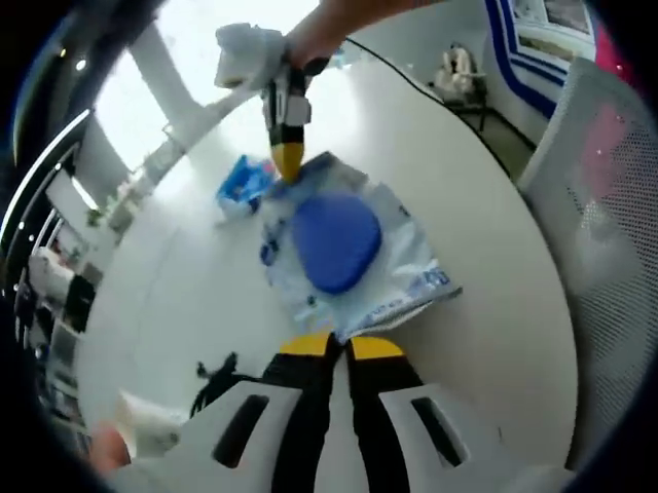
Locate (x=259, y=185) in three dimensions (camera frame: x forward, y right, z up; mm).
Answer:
(322, -123, 89)

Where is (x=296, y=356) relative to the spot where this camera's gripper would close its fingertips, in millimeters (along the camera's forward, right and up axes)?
(-42, -15, 1)

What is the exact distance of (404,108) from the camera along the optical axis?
382 millimetres

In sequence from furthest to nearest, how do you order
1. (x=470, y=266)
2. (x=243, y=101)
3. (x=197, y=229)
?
(x=243, y=101) > (x=197, y=229) > (x=470, y=266)

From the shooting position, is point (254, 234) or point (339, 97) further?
point (339, 97)

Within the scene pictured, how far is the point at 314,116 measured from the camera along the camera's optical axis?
1.624 ft

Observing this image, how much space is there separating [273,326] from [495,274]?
193mm

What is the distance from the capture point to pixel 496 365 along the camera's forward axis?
10.2 centimetres

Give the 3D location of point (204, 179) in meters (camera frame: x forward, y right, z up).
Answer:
(0.486, -0.355, 0.166)

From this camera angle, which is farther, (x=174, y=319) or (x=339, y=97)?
(x=339, y=97)

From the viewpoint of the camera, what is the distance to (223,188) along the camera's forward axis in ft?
0.95

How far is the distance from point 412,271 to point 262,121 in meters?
0.75

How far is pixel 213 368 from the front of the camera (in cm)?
16.2

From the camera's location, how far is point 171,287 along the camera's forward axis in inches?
10.17

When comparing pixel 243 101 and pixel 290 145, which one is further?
pixel 243 101

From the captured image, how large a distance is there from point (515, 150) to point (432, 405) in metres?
2.08

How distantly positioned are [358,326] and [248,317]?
12.0 cm

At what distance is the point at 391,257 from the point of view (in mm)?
150

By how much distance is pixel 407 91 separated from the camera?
45.4cm

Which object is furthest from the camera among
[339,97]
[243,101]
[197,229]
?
[243,101]

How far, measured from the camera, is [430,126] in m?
0.31

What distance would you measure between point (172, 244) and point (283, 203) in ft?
0.93

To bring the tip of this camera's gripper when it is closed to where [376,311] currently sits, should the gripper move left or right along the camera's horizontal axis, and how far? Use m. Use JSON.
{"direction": "right", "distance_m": 0.027}

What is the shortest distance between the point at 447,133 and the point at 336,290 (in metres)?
0.30

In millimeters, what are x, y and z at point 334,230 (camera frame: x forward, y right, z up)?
(181, -2, 9)

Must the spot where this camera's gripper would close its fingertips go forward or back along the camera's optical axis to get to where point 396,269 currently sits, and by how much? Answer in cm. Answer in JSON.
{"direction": "forward", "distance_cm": 1.9}

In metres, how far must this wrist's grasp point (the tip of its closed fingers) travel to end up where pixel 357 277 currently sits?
0.04
